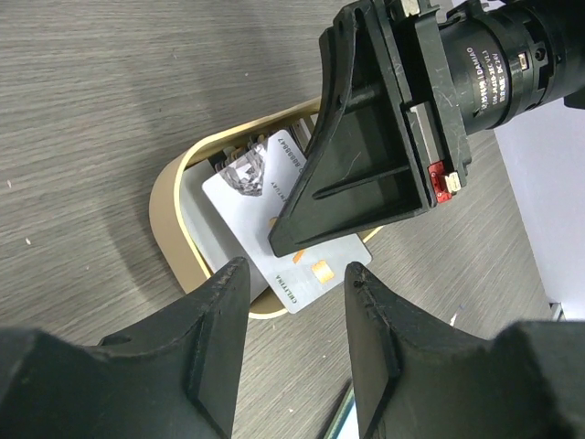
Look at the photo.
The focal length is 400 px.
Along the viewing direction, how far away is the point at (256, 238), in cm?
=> Roughly 20.6 cm.
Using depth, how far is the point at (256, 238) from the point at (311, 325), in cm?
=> Roughly 10.5 cm.
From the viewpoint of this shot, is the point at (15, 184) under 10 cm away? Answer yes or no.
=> No.
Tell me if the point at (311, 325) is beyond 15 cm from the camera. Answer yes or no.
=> Yes.
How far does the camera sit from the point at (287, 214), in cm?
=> Roughly 19.7 cm.
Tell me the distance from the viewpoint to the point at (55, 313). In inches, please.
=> Roughly 7.2 in.
